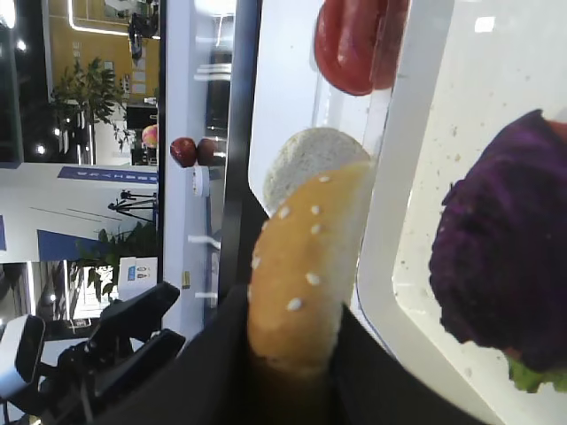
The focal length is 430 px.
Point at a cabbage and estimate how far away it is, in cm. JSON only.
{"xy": [499, 261], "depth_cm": 16.0}
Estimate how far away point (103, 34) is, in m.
5.034
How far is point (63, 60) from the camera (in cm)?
504.0
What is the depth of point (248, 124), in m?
0.788
